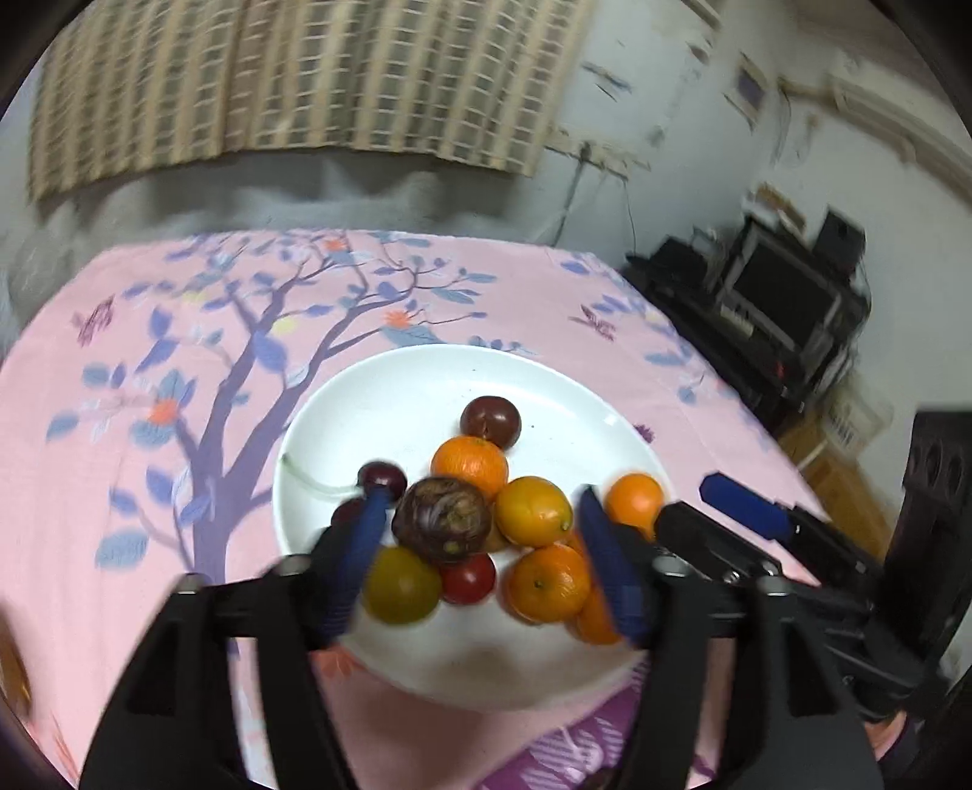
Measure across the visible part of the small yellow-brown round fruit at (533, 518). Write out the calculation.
Real size ≈ 3.5 cm
Edges: (533, 476), (533, 547)
Size in pixels = 547 − 476 = 71 px
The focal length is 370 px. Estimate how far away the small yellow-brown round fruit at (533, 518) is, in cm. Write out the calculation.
Distance from the camera = focal length × real size ÷ size in pixels = 370 × 3.5 ÷ 71 = 18.2 cm
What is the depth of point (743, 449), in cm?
34.4
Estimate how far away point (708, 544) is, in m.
0.104
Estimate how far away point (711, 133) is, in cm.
92.7
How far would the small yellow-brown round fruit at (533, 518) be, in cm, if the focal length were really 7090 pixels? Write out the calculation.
Distance from the camera = focal length × real size ÷ size in pixels = 7090 × 3.5 ÷ 71 = 349.5 cm
